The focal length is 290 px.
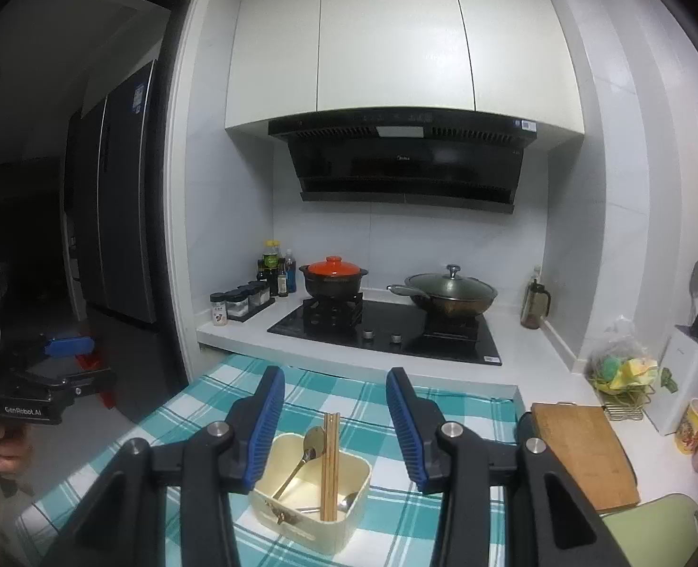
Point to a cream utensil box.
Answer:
(310, 513)

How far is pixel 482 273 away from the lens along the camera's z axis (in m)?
1.147

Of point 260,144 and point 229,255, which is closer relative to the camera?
point 229,255

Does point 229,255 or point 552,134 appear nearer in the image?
point 552,134

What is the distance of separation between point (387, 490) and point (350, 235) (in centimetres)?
103.8

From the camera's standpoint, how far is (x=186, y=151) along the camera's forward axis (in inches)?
29.87

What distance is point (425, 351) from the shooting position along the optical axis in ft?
2.691

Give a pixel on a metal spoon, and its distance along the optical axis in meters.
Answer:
[314, 444], 0.382 meters

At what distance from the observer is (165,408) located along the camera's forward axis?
0.569 metres

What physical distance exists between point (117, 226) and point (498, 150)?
56.91 inches

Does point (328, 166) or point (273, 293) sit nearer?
point (328, 166)

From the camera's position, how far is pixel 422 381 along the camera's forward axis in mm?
708

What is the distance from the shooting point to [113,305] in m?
1.005

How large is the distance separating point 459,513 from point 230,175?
3.822 feet

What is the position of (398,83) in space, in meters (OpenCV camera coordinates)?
(0.156, -0.610, 0.725)

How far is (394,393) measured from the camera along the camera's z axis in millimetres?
105

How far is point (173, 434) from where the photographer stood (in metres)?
0.493

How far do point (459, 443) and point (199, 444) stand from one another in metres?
0.074

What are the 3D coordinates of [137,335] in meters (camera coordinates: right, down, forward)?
(-0.867, 0.206, 0.953)
